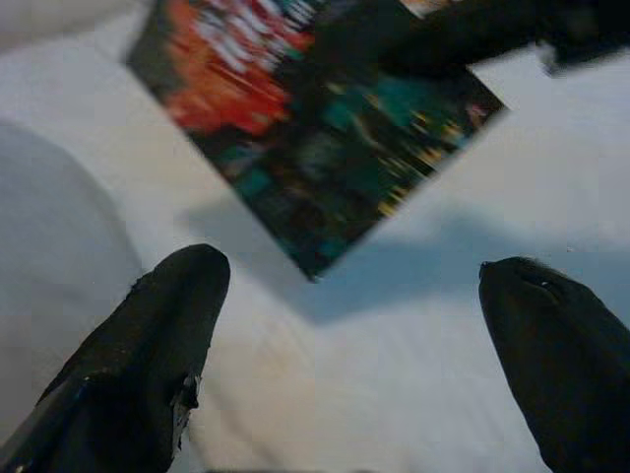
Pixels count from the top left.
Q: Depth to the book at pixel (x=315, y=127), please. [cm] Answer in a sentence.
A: The z-distance from the camera to the book at pixel (x=315, y=127) is 25.2 centimeters.
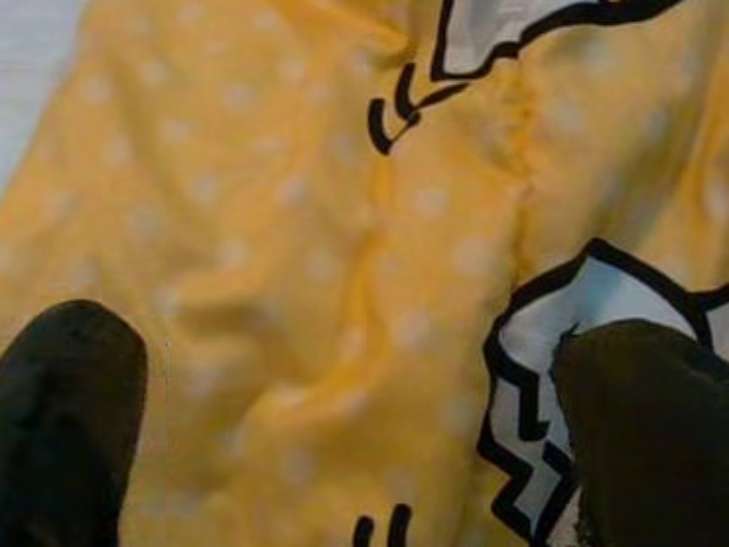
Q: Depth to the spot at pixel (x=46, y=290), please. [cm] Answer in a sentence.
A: The z-distance from the camera to the spot at pixel (x=46, y=290) is 23.9 centimeters.
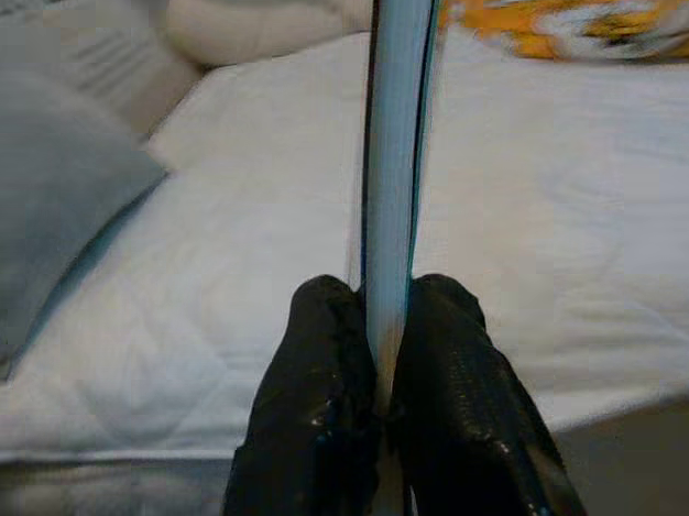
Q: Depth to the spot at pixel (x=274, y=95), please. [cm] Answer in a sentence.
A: The z-distance from the camera to the spot at pixel (x=274, y=95) is 94.4 centimeters.
